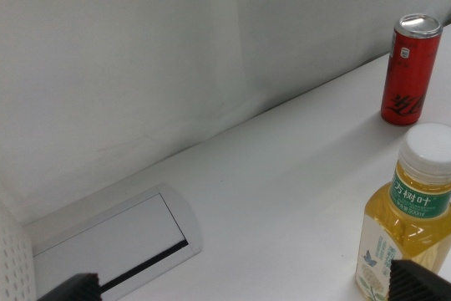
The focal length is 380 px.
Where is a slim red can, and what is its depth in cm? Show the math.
Position in the image: (412, 71)
Opposite edges: (387, 64), (430, 75)
Apparent span = sqrt((430 - 387)^2 + (75 - 64)^2) = 44 px
Actual span ≈ 5.4 cm
Distance = focal length * actual span / apparent span = 380 * 5.4 / 44 = 46.6 cm
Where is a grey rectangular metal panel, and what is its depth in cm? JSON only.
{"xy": [125, 239], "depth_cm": 45.7}
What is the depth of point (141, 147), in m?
0.50
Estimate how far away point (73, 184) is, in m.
0.48
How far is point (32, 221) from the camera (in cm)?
47.7
